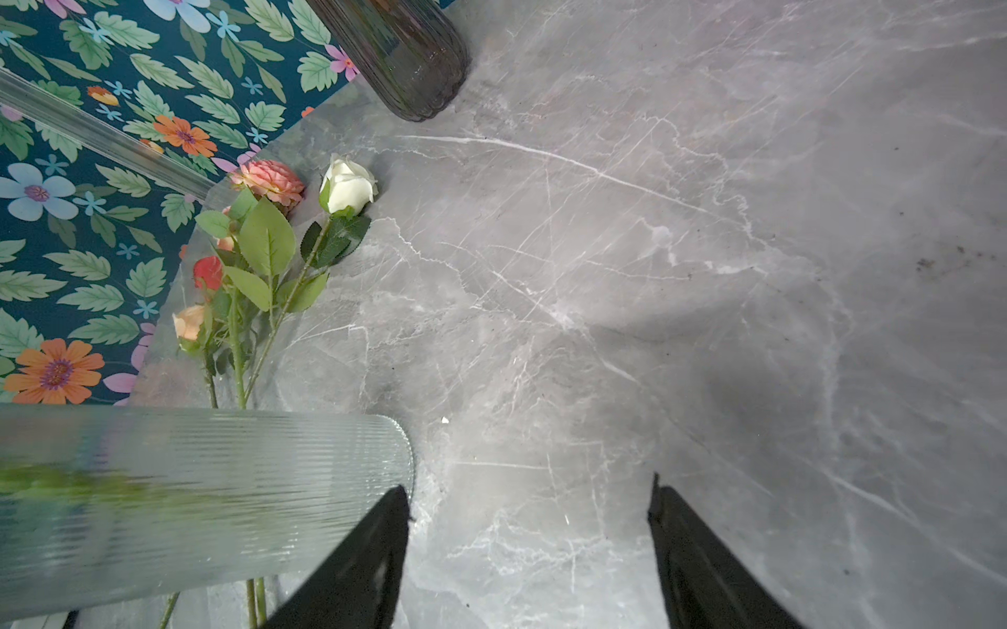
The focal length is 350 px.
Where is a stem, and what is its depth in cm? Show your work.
Position in the image: (327, 226)
Edge pixels: (248, 386), (330, 216)
Span in pixels = √((330 - 248)² + (386 - 216)²) = 189 px
True span ≈ 18.9 cm
Depth = focal length × true span / span in pixels = 350 × 18.9 / 189 = 35.0 cm
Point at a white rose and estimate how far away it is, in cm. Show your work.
Position in the image: (347, 182)
Edge pixels: (339, 211), (358, 164)
Span in pixels = √((358 - 339)² + (211 - 164)²) = 51 px
True span ≈ 4.8 cm
Depth = focal length × true span / span in pixels = 350 × 4.8 / 51 = 32.9 cm
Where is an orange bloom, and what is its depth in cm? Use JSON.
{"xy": [186, 136], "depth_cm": 64.5}
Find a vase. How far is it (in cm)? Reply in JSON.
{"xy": [400, 40], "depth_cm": 31.1}
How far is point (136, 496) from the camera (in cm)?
14.4
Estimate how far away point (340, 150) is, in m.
0.462
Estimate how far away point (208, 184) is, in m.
0.743
